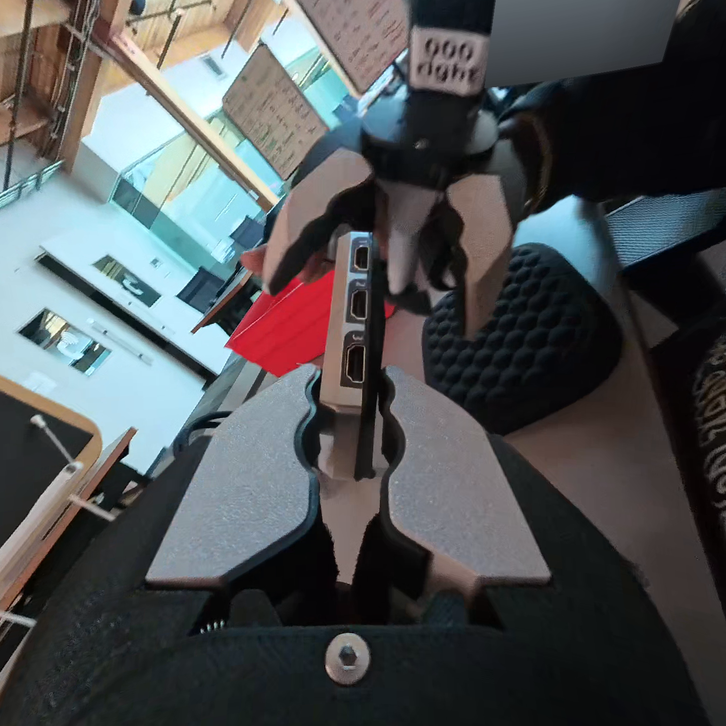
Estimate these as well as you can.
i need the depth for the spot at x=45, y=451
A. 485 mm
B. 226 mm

A

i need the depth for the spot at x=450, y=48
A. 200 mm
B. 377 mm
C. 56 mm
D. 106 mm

A

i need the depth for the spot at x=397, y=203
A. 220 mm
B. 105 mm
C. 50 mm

A

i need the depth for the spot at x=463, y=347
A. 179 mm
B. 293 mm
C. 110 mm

B

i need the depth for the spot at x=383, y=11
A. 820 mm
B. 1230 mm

B

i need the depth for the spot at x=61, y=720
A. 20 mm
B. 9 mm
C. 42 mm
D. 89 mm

C

